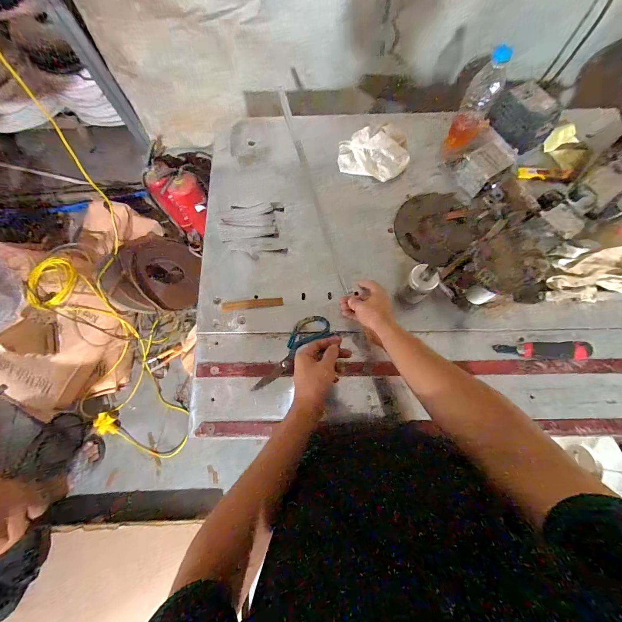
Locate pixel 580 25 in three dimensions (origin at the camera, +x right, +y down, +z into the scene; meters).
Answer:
(0.812, -0.858, 0.934)

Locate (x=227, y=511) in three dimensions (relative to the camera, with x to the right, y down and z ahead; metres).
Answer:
(-0.109, 0.264, 0.407)

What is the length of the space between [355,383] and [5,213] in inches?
75.49

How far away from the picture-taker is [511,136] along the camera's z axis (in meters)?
0.771

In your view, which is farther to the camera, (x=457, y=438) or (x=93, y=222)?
(x=93, y=222)

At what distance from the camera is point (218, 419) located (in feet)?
2.144

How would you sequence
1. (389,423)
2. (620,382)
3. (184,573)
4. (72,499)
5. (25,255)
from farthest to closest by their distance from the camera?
(25,255), (72,499), (620,382), (389,423), (184,573)

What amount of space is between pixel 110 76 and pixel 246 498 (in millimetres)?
1392

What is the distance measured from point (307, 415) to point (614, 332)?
2.363 ft

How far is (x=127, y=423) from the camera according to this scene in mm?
1429

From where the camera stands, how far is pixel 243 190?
2.560 ft

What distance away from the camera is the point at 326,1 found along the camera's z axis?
0.936 meters

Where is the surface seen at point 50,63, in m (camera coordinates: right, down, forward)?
(-1.219, -1.158, 1.454)

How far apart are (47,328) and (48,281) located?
21.8 centimetres

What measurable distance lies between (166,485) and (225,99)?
1.569 m

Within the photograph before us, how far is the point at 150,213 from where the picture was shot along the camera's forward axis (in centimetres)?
162.4

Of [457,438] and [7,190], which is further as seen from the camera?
[7,190]

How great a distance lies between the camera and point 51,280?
4.457 feet

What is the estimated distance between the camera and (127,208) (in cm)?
157.2

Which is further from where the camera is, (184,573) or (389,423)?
(389,423)

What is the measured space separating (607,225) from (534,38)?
29.96 inches

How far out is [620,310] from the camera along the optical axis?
0.694 metres

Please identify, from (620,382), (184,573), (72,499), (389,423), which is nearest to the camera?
(184,573)
